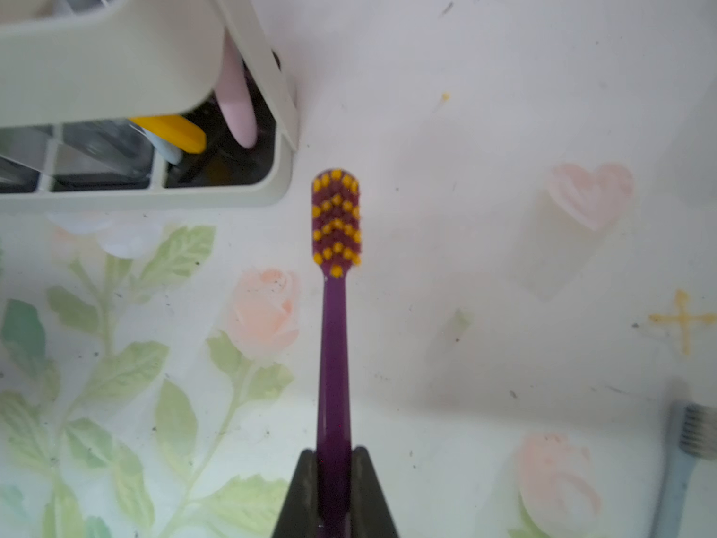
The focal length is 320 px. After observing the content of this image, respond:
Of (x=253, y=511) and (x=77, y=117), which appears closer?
(x=77, y=117)

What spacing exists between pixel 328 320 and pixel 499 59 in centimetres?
17.9

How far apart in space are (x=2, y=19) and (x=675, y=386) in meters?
0.28

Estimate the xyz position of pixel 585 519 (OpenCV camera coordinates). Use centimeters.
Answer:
(10.1, 10.5, 14.8)

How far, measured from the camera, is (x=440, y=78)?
189mm

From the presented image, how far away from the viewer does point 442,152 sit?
181mm

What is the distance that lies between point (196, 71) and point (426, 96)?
0.13m

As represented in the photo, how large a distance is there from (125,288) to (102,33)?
148 mm

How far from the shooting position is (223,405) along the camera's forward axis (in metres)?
0.17

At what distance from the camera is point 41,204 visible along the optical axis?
188 millimetres

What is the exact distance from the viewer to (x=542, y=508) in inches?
5.90

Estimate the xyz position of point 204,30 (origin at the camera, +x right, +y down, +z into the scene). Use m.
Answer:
(-0.048, -0.068, 0.096)

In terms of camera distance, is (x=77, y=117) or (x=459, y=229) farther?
(x=459, y=229)

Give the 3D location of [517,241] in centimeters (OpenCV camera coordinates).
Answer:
(8.0, -1.2, 17.1)

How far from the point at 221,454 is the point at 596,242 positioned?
0.716 ft

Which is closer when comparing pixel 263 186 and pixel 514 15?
pixel 263 186

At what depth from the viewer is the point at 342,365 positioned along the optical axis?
0.293ft

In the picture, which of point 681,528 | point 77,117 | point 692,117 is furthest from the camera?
point 692,117

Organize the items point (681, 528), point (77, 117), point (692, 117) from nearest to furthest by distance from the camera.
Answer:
1. point (77, 117)
2. point (681, 528)
3. point (692, 117)

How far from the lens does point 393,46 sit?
0.19 metres

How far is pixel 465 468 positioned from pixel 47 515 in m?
0.24

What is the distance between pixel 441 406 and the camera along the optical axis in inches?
6.30

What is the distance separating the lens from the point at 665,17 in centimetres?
18.4
